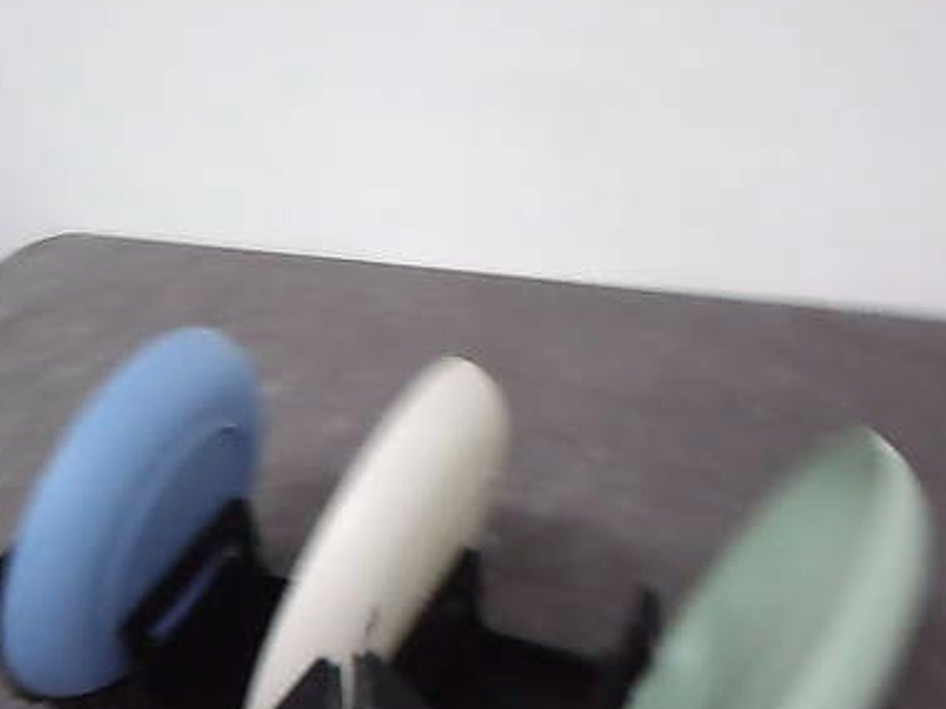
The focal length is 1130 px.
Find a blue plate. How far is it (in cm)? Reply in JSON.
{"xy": [158, 450], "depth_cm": 50.5}
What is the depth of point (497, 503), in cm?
67.6
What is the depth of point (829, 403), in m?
0.687
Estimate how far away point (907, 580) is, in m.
0.349
